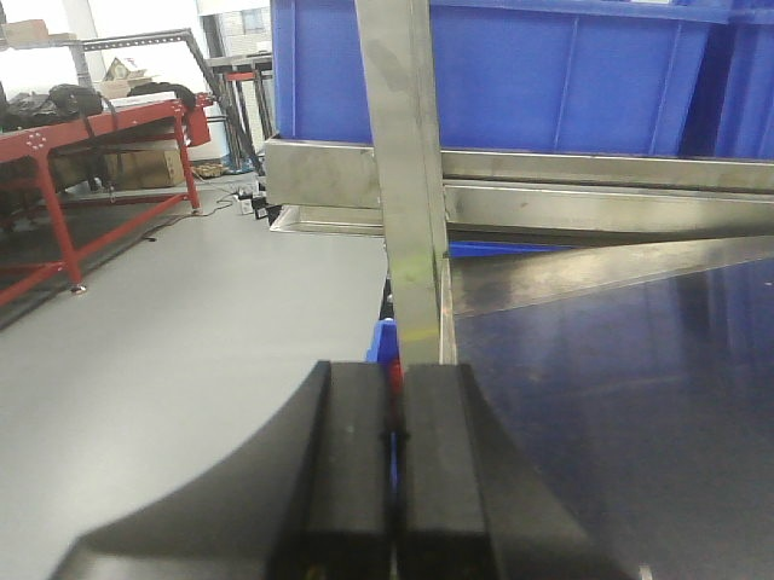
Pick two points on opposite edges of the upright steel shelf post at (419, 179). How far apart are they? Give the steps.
Actual span ≈ 6.1 cm
Edge pixels: (380, 185), (441, 177)
Span in the image = √((441 - 380)² + (185 - 177)²) = 62 px
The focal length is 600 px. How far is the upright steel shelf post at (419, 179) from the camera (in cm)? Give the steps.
Distance = focal length · actual span / span in the image = 600 · 6.1 / 62 = 59.0 cm
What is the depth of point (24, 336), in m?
2.300
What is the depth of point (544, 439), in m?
0.327
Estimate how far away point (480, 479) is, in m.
0.080
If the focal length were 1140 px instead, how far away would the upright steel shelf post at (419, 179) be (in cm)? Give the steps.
Distance = focal length · actual span / span in the image = 1140 · 6.1 / 62 = 112.2 cm
